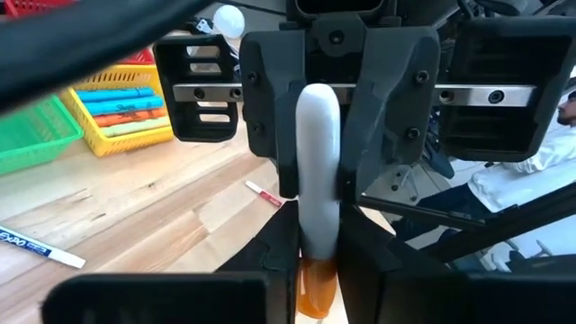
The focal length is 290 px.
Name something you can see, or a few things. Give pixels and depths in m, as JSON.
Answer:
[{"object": "white barrel", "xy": [317, 162], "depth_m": 0.071}]

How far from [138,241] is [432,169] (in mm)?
3725

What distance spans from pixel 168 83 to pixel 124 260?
0.840ft

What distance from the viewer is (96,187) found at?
345 mm

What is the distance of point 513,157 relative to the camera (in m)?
0.137

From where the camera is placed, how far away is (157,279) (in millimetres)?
35

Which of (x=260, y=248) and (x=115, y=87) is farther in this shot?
(x=115, y=87)

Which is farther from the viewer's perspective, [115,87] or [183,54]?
[115,87]

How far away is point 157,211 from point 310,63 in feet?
1.047

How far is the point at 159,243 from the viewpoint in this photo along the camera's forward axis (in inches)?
14.13

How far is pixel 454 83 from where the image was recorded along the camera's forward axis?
13.8cm

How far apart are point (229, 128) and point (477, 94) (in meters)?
0.129

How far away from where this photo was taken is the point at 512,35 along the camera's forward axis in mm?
121

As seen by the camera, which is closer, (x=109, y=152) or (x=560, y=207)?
(x=109, y=152)

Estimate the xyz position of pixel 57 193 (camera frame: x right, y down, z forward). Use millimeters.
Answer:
(-254, 31, 315)

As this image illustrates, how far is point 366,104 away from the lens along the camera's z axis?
9.5 centimetres

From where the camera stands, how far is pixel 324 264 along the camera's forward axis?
86 millimetres

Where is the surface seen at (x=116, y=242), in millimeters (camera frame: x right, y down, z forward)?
(-196, 88, 327)
